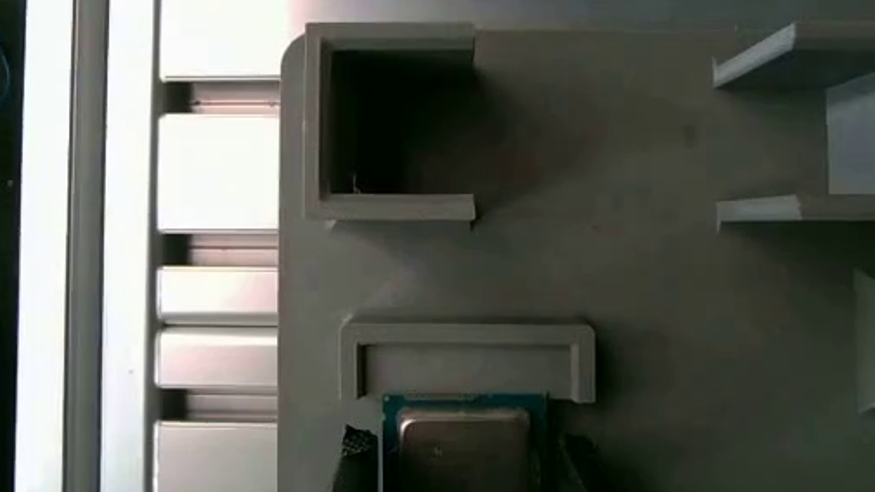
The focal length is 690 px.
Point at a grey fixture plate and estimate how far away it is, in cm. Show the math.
Position in the image: (596, 149)
Edges: (281, 312), (853, 312)
Apparent span = 853 - 281 = 572 px
Actual span: about 14.0 cm
Depth = focal length * actual span / apparent span = 690 * 14.0 / 572 = 16.9 cm
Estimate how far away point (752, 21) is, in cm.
17.5
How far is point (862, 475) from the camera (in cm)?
16.4
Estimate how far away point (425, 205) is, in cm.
13.3
